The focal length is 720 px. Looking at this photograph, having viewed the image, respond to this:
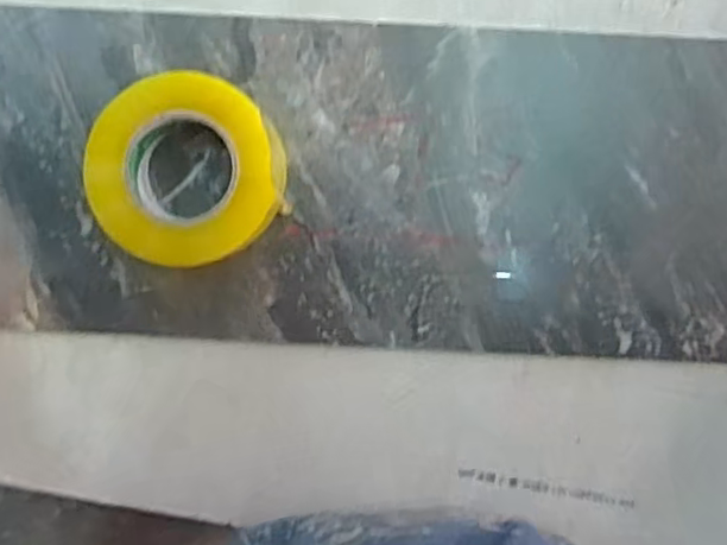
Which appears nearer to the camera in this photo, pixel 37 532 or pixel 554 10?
pixel 554 10

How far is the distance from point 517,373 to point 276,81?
0.300 m

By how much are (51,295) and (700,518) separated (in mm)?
538

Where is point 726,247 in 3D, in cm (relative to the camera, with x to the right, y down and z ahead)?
(28.7, -2.1, 55.6)

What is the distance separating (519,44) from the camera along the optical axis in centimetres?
54.9

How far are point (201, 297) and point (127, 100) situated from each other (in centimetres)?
16.1

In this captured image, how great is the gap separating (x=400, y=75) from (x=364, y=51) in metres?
0.035

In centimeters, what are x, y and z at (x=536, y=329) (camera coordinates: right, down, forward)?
(13.8, 4.3, 57.1)

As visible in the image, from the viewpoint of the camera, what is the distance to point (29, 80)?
571 mm

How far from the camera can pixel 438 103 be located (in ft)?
1.824

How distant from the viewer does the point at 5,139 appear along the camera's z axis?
1.887ft

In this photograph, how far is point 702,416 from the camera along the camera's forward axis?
572 mm

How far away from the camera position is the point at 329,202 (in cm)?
56.7

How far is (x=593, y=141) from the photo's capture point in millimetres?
555

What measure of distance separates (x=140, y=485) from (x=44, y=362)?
123 mm

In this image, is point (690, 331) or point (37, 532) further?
point (37, 532)

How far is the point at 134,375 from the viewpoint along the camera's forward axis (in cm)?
59.9

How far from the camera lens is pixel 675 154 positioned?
1.816 feet

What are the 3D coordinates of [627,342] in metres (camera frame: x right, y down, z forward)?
(0.208, 0.053, 0.566)

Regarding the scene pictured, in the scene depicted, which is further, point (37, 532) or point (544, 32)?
point (37, 532)

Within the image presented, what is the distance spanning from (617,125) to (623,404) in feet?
0.726
